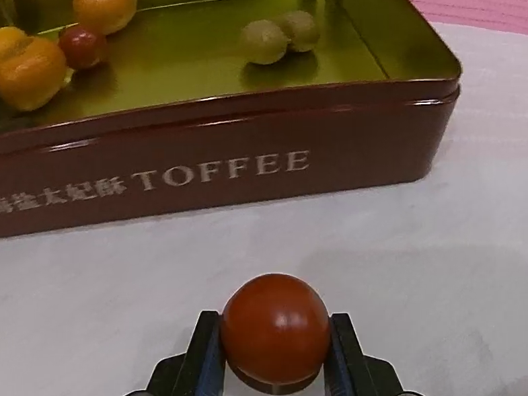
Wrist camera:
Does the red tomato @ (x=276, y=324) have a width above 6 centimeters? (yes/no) No.
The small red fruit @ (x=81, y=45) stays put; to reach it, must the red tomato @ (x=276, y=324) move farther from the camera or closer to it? Farther.
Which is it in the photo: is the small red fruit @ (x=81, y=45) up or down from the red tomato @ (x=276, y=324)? Up.
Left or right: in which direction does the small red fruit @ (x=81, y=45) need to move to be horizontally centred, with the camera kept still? Right.
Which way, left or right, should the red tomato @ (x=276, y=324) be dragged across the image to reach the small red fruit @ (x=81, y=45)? Left.
